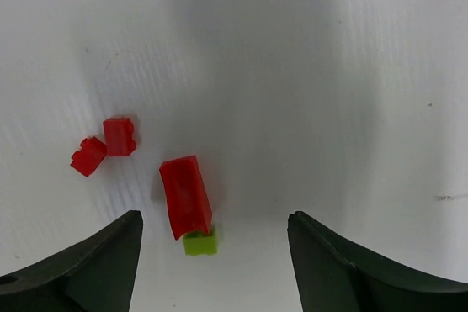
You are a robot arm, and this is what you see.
Which direction should the gripper move sideways to give the tiny red lego at column 119, row 129 a wide berth?
Right.
Given the tiny red lego at column 119, row 129, is the small yellow-green plastic brick at column 198, row 242 left or right of it in the image?
Right.
Must the gripper travel right to line up horizontally with the small red plastic brick at column 188, row 206, which stays where it is? Yes or no?
No.
Image-space vertical direction needed to move the small yellow-green plastic brick at column 198, row 242 onto the tiny red lego at column 119, row 129: up or down?
Up.
To get to the small red plastic brick at column 188, row 206, does the tiny red lego at column 119, row 129 need to travel up or down in the frame?
Down.
